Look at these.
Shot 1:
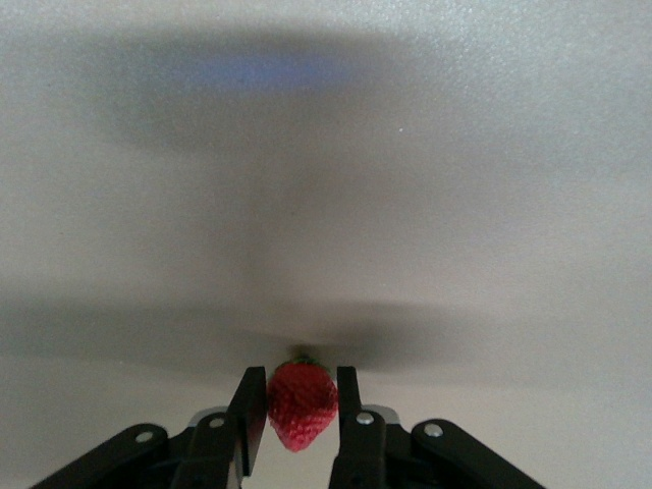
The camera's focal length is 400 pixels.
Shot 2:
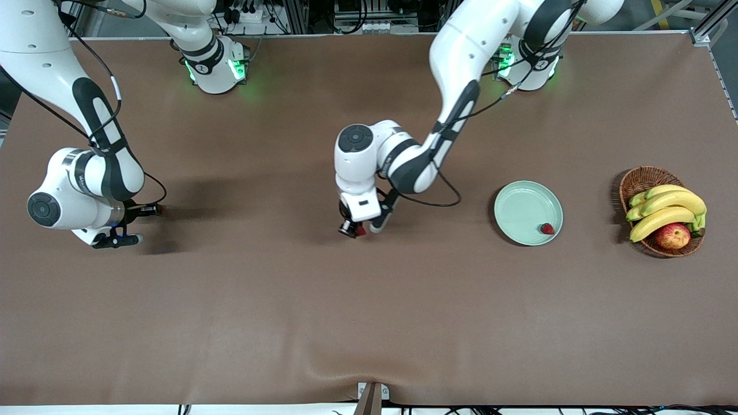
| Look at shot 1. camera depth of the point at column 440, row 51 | 11.8 centimetres |
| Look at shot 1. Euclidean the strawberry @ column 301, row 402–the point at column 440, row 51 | 13.0 centimetres |
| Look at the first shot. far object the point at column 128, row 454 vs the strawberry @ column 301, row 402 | The strawberry @ column 301, row 402 |
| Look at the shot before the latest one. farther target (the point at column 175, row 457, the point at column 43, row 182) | The point at column 43, row 182 |
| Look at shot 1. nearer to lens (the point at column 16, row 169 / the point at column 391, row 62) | The point at column 391, row 62 |
